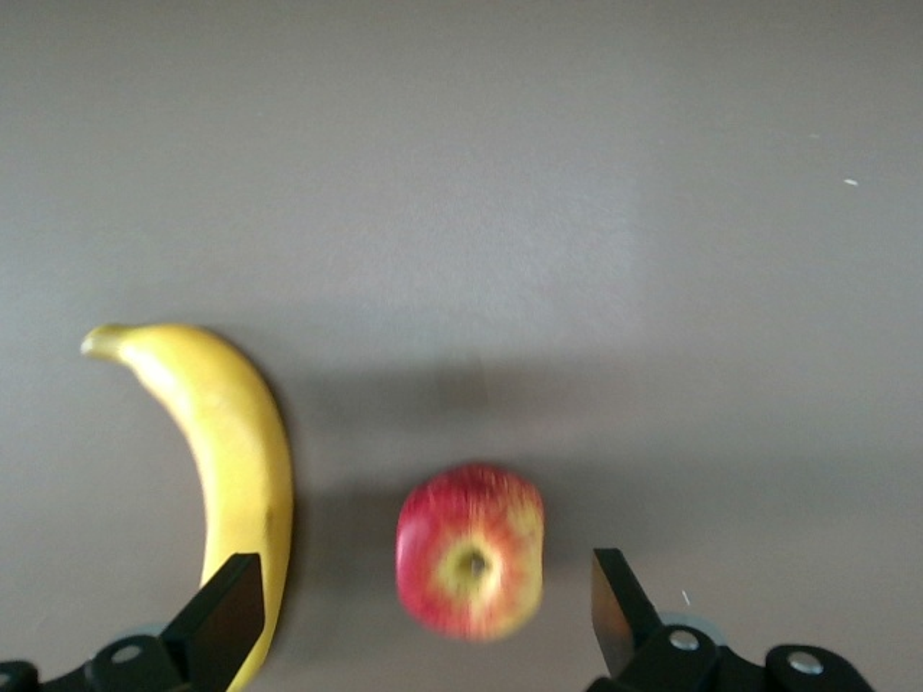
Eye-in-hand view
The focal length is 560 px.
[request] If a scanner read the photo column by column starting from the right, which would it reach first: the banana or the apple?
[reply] The apple.
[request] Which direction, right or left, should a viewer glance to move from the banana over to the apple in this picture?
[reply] Right.
